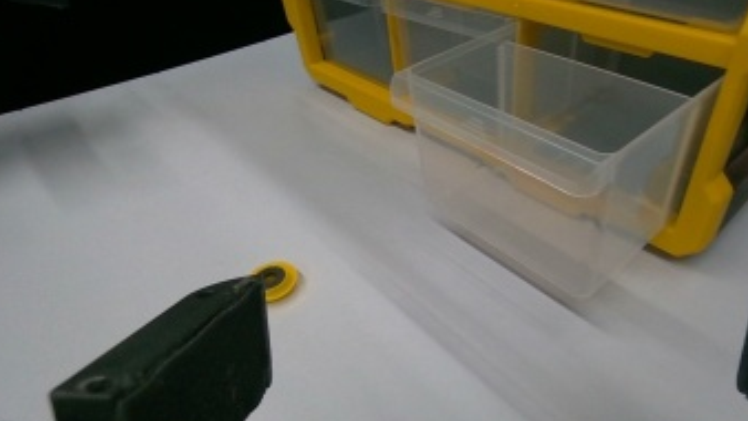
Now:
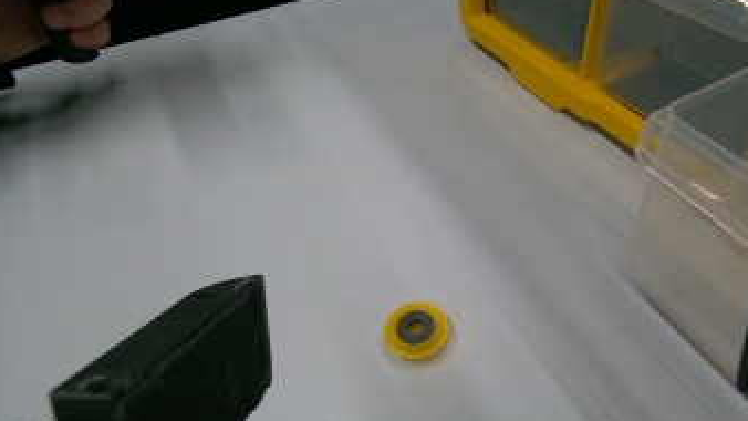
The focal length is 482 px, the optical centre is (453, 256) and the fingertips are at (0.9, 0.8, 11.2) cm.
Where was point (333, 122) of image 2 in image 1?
[196, 156]
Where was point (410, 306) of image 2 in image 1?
[266, 264]
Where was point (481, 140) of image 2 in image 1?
[326, 152]
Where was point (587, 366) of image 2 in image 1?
[410, 283]
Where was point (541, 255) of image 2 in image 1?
[373, 219]
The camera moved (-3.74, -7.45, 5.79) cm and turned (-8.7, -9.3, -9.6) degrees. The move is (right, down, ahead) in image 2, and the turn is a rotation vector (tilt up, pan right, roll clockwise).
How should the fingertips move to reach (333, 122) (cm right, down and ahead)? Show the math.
Match in image 1: (196, 156)
Lens distortion: small
With the camera's turn undone = (196, 156) rotated by (8.7, 9.3, 9.6) degrees = (305, 51)
Parallax in y = 51 − 122 = -71 px
Pixels from centre = 51 − 256 = -205 px
Depth = (focal length × move down − pixels from centre × move ahead) / parallax = (482 × (-7.45) − (-205) × 5.79) / (-71) = (-3590.9 − (-1186.95)) / (-71) = -2403.95 / (-71) = 33.9 cm
Right of the camera = (x − centre x) × depth / focal length = (333 − 453) × 33.9 / 482 = -8.4 cm
Down from the camera = (y − centre y) × depth / focal length = (122 − 256) × 33.9 / 482 = -9.4 cm
From the fingertips = (right, down, depth) − fingertips = (-8.4, -9.4, 33.9) − (0.9, 0.8, 11.2) = (-9.3, -10.2, 22.7) cm
If I closed now, would that point be between the fingertips? no
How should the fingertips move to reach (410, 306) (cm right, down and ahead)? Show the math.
Match in image 1: (266, 264)
Lens distortion: small
With the camera's turn undone = (266, 264) rotated by (8.7, 9.3, 9.6) degrees = (357, 168)
Parallax in y = 168 − 306 = -138 px
Pixels from centre = 168 − 256 = -88 px
Depth = (focal length × move down − pixels from centre × move ahead) / parallax = (482 × (-7.45) − (-88) × 5.79) / (-138) = (-3590.9 − (-509.52)) / (-138) = -3081.38 / (-138) = 22.3 cm
Right of the camera = (x − centre x) × depth / focal length = (410 − 453) × 22.3 / 482 = -2.0 cm
Down from the camera = (y − centre y) × depth / focal length = (306 − 256) × 22.3 / 482 = 2.3 cm
From the fingertips = (right, down, depth) − fingertips = (-2.0, 2.3, 22.3) − (0.9, 0.8, 11.2) = (-2.9, 1.5, 11.1) cm
If I closed now, would that point be between the fingertips? no
